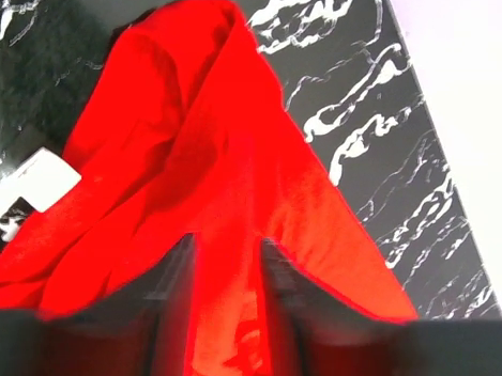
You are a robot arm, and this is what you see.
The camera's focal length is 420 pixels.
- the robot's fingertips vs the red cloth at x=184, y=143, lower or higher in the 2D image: lower
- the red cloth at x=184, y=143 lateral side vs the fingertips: left
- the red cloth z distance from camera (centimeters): 24
